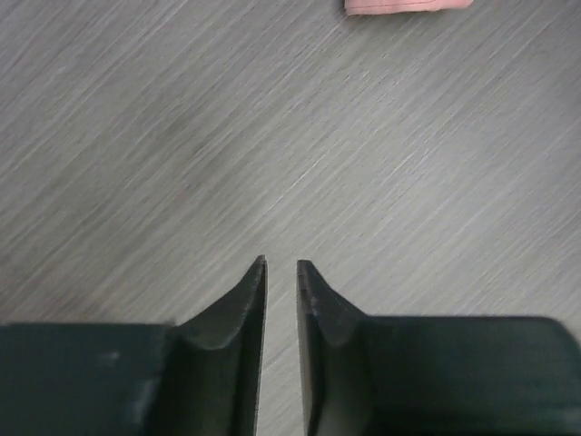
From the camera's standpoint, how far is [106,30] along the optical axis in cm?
26.4

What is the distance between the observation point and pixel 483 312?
13.23 inches

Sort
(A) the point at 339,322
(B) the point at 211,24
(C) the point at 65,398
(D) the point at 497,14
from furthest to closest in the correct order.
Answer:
(D) the point at 497,14 > (B) the point at 211,24 > (A) the point at 339,322 > (C) the point at 65,398

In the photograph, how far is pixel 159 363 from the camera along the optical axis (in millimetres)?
32

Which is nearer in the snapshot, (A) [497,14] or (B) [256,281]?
(B) [256,281]

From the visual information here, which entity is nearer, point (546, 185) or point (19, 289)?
point (19, 289)

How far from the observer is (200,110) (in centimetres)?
28.1

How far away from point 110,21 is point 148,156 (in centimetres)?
10.3

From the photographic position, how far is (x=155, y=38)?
0.269 m

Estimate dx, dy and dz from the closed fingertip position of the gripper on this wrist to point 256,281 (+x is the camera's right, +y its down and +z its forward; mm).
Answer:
(-8, 1, -35)

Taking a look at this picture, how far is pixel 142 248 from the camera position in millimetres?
292

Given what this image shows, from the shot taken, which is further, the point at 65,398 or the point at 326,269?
the point at 326,269

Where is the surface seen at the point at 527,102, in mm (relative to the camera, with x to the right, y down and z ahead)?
(207, -103, 308)

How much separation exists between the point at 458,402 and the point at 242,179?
0.893 feet

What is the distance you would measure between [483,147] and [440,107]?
2.10 inches

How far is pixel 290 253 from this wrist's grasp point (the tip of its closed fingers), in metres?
0.157

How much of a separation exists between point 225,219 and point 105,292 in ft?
0.384

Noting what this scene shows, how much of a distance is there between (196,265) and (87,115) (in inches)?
5.68

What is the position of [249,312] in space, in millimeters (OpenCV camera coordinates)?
(-10, 23, 89)

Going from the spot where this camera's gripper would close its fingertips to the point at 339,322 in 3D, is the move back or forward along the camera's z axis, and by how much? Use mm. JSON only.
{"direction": "back", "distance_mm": 69}

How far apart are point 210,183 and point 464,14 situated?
25.1 centimetres

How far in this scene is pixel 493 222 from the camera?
0.322 m

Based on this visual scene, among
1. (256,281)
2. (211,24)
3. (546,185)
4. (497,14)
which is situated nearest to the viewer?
(256,281)

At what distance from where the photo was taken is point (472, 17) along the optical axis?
0.956 feet

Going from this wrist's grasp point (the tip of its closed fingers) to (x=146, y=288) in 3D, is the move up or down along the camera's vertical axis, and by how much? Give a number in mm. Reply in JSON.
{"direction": "down", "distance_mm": 39}

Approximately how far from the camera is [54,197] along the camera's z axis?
0.913ft

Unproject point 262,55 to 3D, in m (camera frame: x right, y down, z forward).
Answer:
(-0.022, -0.129, 0.279)
